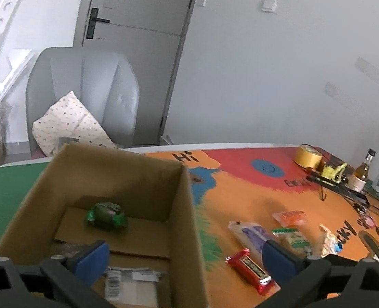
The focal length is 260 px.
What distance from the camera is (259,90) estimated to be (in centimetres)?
138.8

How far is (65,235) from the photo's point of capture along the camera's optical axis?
27.6cm

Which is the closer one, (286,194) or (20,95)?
(286,194)

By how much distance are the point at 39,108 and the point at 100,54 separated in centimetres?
34.9

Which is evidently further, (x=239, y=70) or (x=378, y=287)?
(x=239, y=70)

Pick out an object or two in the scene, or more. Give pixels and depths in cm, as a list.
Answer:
- small bottle [365,167]: 63.0 cm
- grey chair [83,97]: 99.4 cm
- yellow tape roll [308,157]: 70.7 cm
- green-wrapped snack [107,215]: 28.6 cm
- open cardboard box [127,176]: 31.5 cm

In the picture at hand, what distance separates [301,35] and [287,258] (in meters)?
1.326

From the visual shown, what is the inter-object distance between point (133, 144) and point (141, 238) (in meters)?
1.984

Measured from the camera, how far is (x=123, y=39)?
1740 mm

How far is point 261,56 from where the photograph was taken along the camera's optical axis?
136.1cm

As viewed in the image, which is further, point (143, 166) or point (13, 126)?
point (13, 126)

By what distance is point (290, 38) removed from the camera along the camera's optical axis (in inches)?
46.42

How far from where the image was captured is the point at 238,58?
1.512m

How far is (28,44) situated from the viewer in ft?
4.505

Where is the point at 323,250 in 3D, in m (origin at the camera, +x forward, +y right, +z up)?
(0.315, 0.196, -0.134)

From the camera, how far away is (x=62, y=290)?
0.065 metres

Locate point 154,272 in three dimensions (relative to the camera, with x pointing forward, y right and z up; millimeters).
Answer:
(226, -34, -113)

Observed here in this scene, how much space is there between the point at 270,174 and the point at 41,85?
856mm
